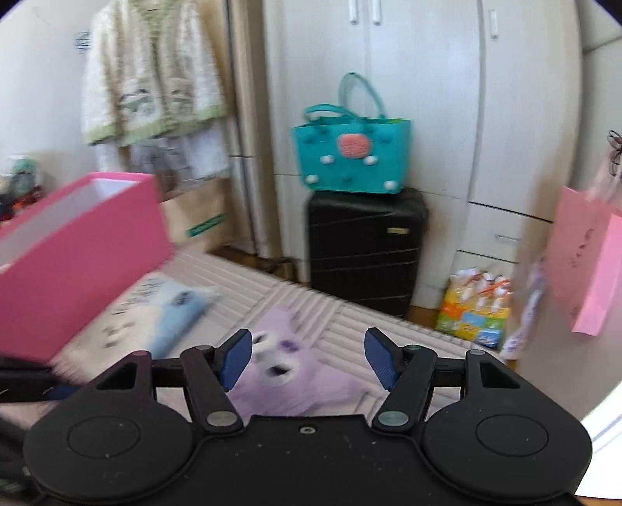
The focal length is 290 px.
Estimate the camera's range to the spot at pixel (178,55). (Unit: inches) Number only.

31.5

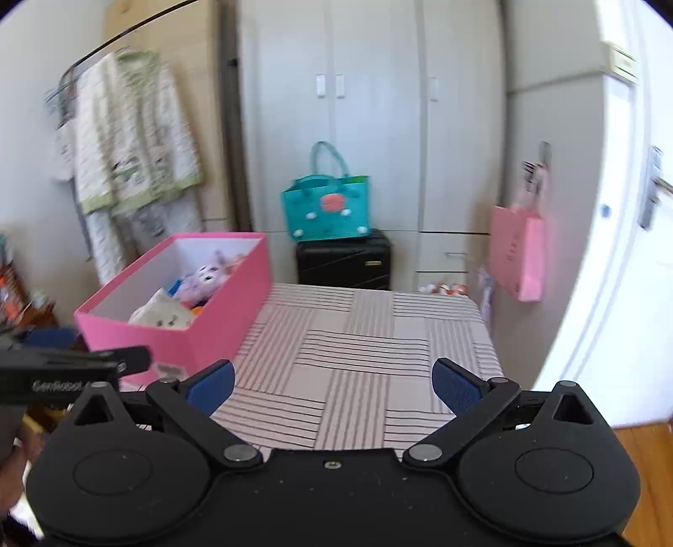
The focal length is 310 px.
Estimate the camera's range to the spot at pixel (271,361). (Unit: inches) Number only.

16.3

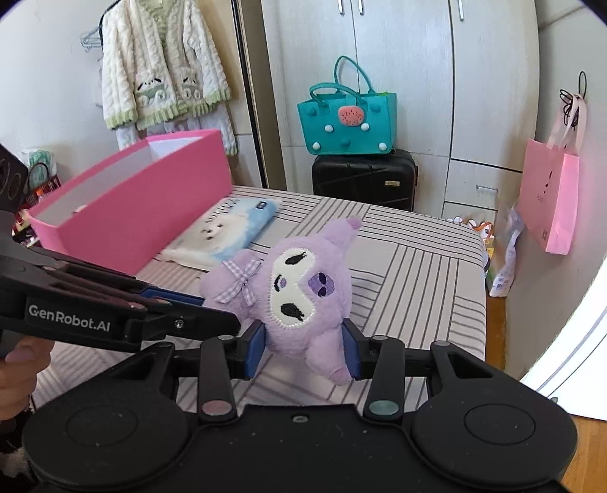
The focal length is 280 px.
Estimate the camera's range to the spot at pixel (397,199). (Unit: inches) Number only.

34.8

